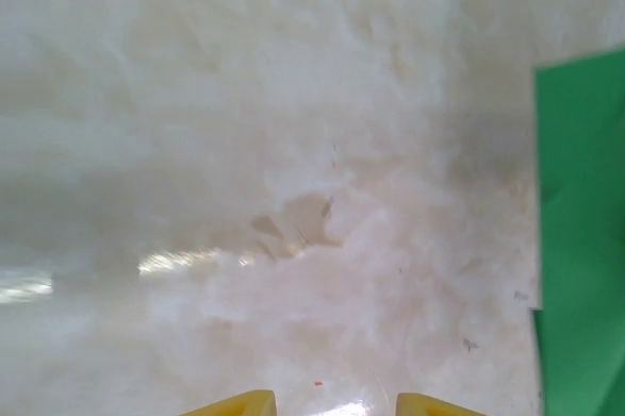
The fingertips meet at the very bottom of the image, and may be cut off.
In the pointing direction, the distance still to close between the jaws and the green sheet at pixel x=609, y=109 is 8.4 cm.
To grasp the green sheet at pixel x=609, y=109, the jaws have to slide right.
